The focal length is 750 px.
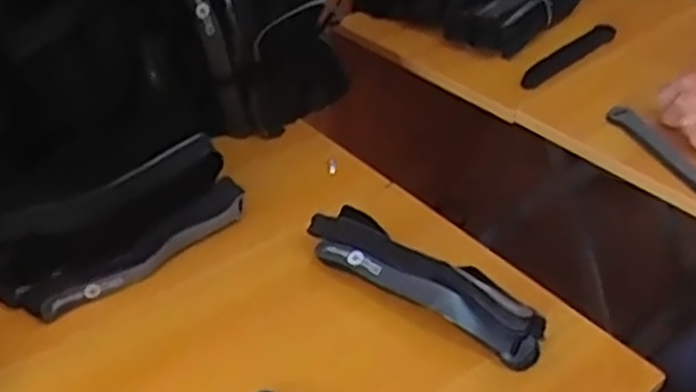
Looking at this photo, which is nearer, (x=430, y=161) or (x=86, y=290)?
(x=86, y=290)

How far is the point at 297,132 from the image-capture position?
0.787 m

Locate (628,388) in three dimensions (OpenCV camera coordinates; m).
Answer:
(0.202, 0.139, 0.546)

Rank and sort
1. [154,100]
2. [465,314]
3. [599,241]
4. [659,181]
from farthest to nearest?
[599,241]
[659,181]
[154,100]
[465,314]

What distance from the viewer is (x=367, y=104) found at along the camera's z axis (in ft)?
4.080

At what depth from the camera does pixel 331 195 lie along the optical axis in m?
0.706

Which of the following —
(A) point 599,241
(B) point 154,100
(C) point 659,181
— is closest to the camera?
(B) point 154,100

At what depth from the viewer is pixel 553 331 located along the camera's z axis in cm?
58.0

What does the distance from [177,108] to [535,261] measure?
0.875 metres

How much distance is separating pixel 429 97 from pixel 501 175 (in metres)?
0.185

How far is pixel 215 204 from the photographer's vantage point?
2.127 feet

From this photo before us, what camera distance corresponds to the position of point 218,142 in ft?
2.522

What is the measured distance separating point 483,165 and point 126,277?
744 mm

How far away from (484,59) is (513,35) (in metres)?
0.045

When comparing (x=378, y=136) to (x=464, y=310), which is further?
(x=378, y=136)

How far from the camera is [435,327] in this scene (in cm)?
58.2

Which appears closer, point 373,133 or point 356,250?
point 356,250

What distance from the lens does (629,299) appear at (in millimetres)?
1334

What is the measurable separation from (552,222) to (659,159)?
0.489 meters

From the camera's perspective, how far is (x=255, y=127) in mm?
775

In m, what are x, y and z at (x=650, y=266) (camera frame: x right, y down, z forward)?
(0.500, 0.116, 1.252)

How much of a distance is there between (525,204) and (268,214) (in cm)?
69.1

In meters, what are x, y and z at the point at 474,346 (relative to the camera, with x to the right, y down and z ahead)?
(0.096, 0.114, 0.570)
